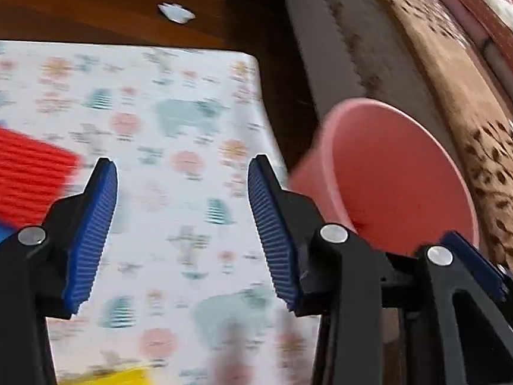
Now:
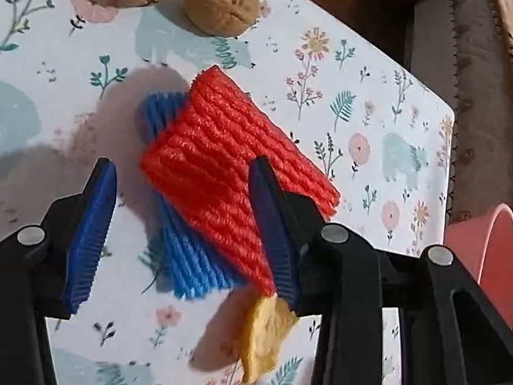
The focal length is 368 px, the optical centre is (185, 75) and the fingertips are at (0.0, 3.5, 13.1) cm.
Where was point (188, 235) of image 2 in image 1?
out of view
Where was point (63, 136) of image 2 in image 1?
out of view
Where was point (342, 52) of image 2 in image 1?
[86, 64]
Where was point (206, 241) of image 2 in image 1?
out of view
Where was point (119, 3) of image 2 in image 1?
out of view
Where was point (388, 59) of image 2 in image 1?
[137, 51]
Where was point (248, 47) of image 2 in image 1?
[2, 93]
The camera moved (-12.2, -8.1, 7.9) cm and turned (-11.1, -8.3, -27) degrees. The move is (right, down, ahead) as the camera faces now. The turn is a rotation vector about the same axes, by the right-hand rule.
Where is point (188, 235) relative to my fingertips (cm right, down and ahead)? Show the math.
Match in image 1: out of view, so can't triangulate
Depth by eye ≈ 13.8 cm
Right of the camera ≈ 0.1 cm
Down from the camera ≈ 6.5 cm
From the fingertips = (right, down, depth) - fingertips = (0.1, 6.5, 13.8) - (0.0, 3.5, 13.1) = (0.1, 3.0, 0.7) cm
If I closed now, would that point be between the fingertips? no
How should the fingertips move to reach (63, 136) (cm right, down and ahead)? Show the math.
Match in image 1: out of view, so can't triangulate
Depth by eye ≈ 14.2 cm
Right of the camera ≈ -4.9 cm
Down from the camera ≈ 2.5 cm
From the fingertips = (right, down, depth) - fingertips = (-4.9, 2.5, 14.2) - (0.0, 3.5, 13.1) = (-4.9, -1.0, 1.1) cm
If I closed now, would that point be between the fingertips? maybe
